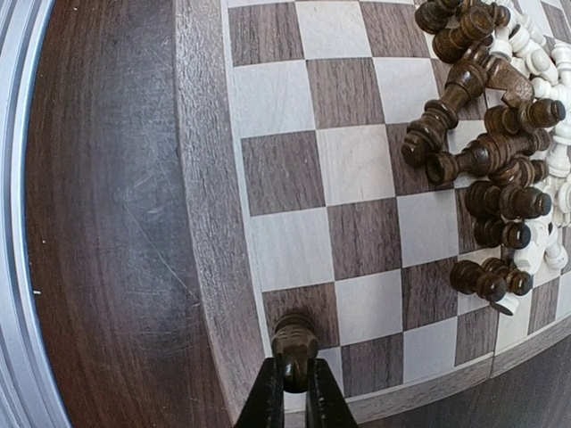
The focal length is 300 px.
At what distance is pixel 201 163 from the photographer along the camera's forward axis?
0.372 feet

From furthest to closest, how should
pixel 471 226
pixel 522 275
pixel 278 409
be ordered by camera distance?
pixel 471 226
pixel 522 275
pixel 278 409

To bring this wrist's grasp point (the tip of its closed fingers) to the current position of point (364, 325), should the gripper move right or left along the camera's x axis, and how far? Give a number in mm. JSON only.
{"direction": "right", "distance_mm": 30}

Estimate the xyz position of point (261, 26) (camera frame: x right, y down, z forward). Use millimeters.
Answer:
(-12, -79, 112)

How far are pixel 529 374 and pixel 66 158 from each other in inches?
13.80

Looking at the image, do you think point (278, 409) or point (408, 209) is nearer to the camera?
point (278, 409)

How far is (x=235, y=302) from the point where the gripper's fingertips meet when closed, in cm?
3.9

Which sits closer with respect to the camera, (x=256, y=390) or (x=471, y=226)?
(x=256, y=390)

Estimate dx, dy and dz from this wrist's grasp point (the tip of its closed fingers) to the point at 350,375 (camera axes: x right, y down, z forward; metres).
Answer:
(0.026, 0.020, 0.031)

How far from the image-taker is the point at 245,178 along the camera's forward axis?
11.5 cm

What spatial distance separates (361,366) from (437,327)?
0.040m

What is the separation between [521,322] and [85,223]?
246mm

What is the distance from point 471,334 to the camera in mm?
127

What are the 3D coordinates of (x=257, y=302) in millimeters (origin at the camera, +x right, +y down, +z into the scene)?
(-13, 37, 118)

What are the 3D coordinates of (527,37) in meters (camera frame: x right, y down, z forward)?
(0.125, -0.092, 0.106)

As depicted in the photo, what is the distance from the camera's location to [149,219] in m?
0.136

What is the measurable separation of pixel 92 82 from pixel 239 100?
0.092 meters

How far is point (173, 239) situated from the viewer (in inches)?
5.43

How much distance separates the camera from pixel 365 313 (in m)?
0.122

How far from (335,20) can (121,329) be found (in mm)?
186

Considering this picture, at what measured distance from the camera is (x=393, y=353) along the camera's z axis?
12.4 cm

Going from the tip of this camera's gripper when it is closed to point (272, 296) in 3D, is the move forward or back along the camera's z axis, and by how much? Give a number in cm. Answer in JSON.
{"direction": "forward", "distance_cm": 2.6}

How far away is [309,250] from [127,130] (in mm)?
106

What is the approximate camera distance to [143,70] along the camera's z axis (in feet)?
0.432

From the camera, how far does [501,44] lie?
0.354 ft

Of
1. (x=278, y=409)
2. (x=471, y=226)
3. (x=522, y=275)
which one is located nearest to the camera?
(x=278, y=409)

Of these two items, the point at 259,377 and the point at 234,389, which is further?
the point at 234,389
